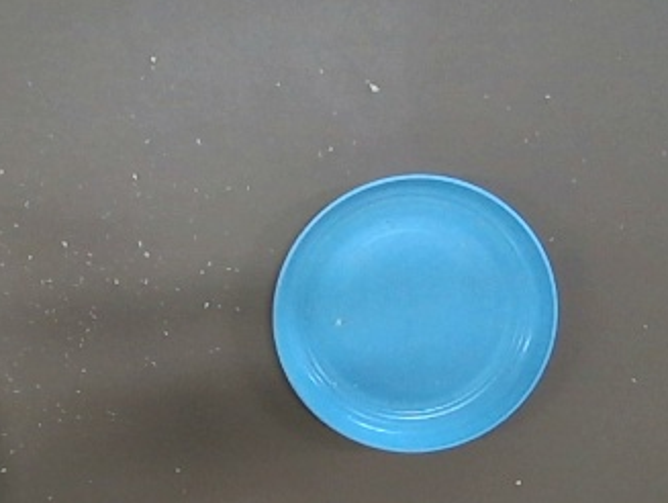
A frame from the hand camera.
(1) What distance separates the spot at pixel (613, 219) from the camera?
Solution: 584 millimeters
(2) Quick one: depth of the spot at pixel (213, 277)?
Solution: 565 millimeters
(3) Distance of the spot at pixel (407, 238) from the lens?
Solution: 566 millimeters
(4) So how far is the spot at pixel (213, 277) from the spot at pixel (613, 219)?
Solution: 289 millimeters
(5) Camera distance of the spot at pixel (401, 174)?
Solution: 567 millimeters
